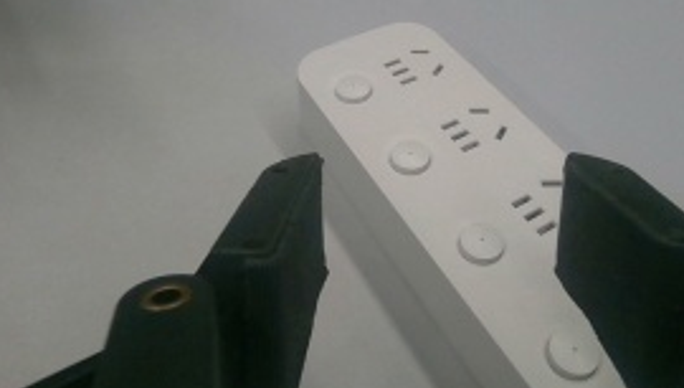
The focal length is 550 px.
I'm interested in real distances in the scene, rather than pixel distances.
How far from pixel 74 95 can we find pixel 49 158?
0.040 m

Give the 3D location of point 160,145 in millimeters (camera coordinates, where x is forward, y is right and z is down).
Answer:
(249, -79, -22)

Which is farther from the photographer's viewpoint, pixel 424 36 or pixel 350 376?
pixel 424 36

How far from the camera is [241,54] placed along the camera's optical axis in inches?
11.31

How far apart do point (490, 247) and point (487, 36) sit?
0.160 metres

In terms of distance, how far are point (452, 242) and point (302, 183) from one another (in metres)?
0.098

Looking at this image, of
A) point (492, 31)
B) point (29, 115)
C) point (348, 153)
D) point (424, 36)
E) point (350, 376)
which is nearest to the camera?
point (350, 376)

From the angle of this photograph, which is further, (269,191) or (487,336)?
(487,336)

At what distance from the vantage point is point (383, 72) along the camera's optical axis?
0.227 m

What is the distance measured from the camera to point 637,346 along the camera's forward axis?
7.7cm

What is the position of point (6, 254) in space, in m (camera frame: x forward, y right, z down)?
(0.217, -0.125, 0.022)

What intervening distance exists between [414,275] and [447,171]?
38 mm

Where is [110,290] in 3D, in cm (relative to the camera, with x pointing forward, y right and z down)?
(20.6, -8.3, 3.4)

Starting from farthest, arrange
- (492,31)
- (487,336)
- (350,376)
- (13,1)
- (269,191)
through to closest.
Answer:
(13,1), (492,31), (350,376), (487,336), (269,191)

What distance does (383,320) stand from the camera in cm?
19.5

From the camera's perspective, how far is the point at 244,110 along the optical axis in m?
0.261

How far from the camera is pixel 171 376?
0.057 m

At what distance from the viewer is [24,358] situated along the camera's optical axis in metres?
0.192

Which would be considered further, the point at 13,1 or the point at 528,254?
the point at 13,1

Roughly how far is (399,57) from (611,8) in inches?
6.26

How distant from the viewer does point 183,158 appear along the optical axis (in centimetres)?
24.4

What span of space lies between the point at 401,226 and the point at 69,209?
136mm

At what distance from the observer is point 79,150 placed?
24.9 cm
